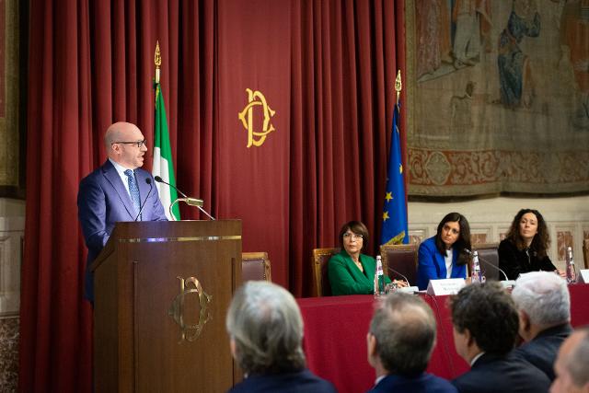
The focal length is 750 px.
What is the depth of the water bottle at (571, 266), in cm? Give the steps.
Edge pixels: (569, 246), (572, 282)
Physical size across the line of sight: about 26.4 cm
Size in pixels = sqrt((572 - 569)^2 + (282 - 246)^2) = 36 px
Depth = focal length * physical size / size in pixels = 750 * 26.4 / 36 = 550.0 cm
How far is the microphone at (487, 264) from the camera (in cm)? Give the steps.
Edge pixels: (465, 247), (504, 279)
Physical size across the line of sight: about 39.1 cm
Size in pixels = sqrt((504 - 465)^2 + (279 - 247)^2) = 50 px
Depth = focal length * physical size / size in pixels = 750 * 39.1 / 50 = 586.5 cm
